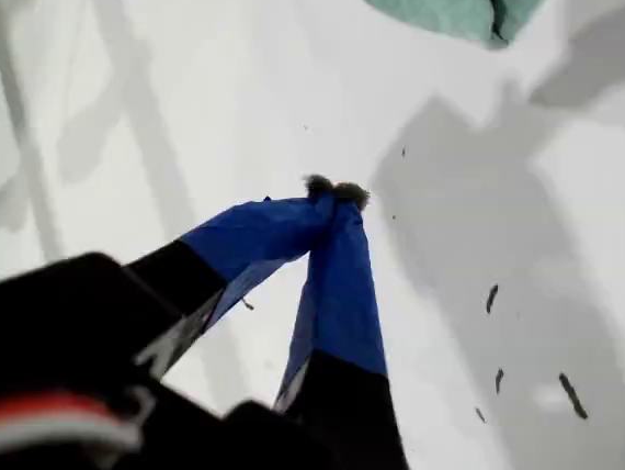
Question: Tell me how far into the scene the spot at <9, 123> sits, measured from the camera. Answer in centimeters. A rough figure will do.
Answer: 37 centimeters.

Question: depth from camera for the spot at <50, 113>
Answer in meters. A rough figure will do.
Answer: 0.34 meters.

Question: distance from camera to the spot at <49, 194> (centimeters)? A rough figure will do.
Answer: 36 centimeters.

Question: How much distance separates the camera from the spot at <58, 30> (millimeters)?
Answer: 315 millimeters.

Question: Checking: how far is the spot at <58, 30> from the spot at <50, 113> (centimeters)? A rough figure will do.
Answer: 5 centimeters.

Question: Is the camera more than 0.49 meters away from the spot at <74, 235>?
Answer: No.

